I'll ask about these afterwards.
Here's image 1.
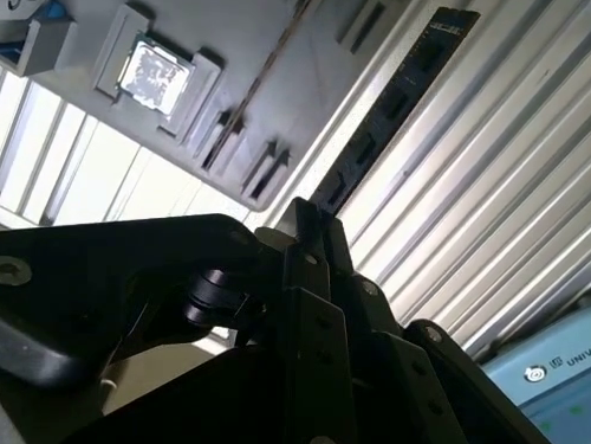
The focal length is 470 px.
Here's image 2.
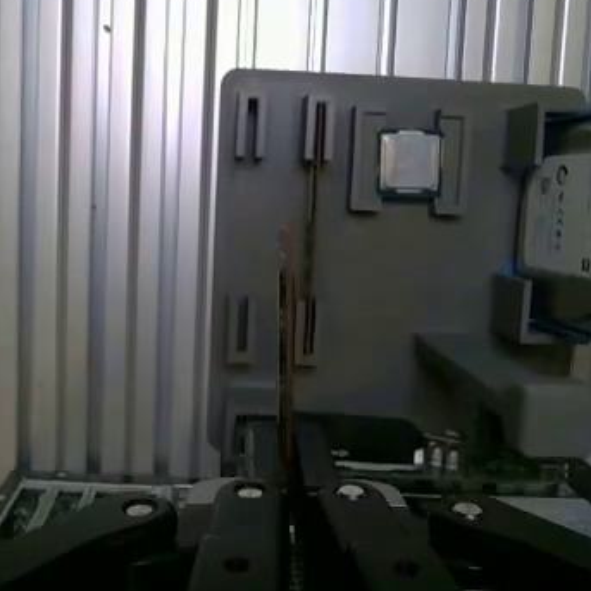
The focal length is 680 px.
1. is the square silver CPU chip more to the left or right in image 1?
left
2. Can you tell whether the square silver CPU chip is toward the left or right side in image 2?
right
